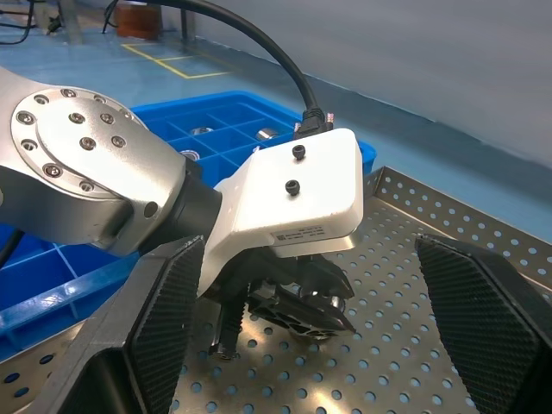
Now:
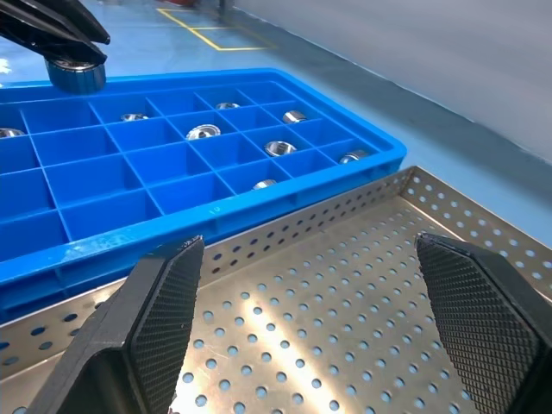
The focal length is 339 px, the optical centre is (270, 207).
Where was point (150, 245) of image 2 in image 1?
hidden
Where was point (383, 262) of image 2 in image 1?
[366, 259]
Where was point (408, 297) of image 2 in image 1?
[393, 289]
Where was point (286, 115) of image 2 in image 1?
[259, 133]
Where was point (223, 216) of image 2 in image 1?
hidden
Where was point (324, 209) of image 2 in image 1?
hidden
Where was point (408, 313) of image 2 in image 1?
[395, 302]
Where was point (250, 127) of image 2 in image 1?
[227, 148]
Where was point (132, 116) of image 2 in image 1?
hidden
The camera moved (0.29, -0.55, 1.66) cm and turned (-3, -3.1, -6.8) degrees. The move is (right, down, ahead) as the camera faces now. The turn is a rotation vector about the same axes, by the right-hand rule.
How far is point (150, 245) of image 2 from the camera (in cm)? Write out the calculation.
Same point in image 1: hidden, so can't triangulate
Estimated depth ≈ 20.9 cm
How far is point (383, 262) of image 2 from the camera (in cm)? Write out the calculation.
Same point in image 1: (366, 259)
Lens distortion: small
Without the rotation = (366, 259) rotated by (3, 3.1, 6.8) degrees = (379, 254)
Parallax in y = 254 - 262 = -8 px, too small to triangulate
Estimated depth ≈ 30.5 cm
